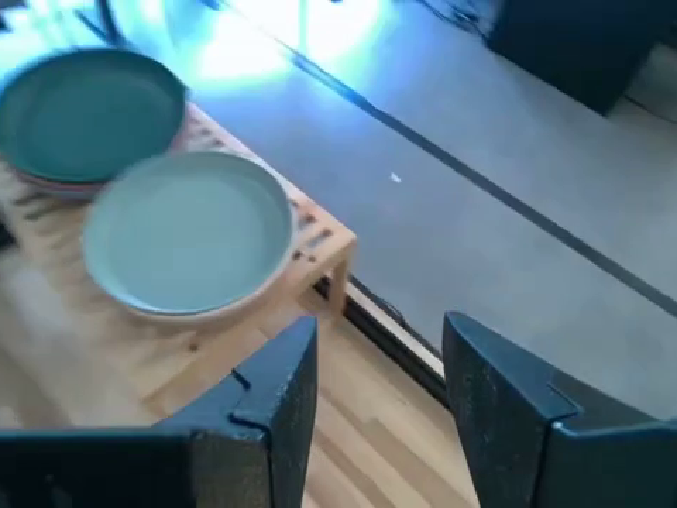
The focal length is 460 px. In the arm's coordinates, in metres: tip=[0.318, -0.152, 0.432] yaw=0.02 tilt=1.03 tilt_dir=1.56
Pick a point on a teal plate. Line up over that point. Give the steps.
Teal plate: at (188, 227)
Going straight down, the gripper lands: below the image
Gap right in the image ≈ -0.145 m
Gap up in the image ≈ 0.242 m
Image right, in the arm's axes = (cos(yaw), sin(yaw)) = (cos(0.02), sin(0.02)) = (1.000, 0.020)
Image up, in the arm's axes = (-sin(yaw), cos(yaw)) = (-0.020, 1.000)
Move = gap right · image right + gap up · image up = -0.145 · (1.000, 0.020) + 0.242 · (-0.020, 1.000) = (-0.150, 0.239) m
Goal = tip + move = (0.318, -0.152) + (-0.150, 0.239) = (0.168, 0.087) m
Length of the move = √((-0.150)² + 0.239²) = 0.282 m
Lined up before moving (within 0.02 m)? 0.282 ≥ 0.02, so no
